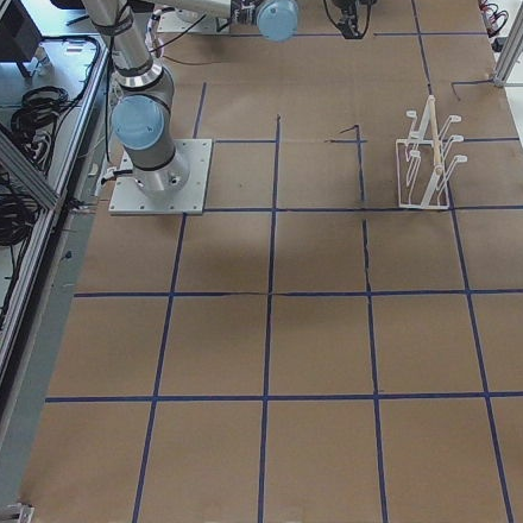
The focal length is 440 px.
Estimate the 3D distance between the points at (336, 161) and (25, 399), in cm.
153.1
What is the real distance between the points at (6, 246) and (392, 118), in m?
1.690
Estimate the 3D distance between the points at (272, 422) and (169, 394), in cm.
23.5
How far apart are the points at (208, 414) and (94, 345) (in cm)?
31.4
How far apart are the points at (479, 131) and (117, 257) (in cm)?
107.5
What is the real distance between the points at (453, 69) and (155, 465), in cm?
138.8
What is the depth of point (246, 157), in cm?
127.0
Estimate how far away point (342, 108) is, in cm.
136.5
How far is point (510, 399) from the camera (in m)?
0.934
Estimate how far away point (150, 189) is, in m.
1.186
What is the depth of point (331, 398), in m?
0.942
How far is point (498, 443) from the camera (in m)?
0.893
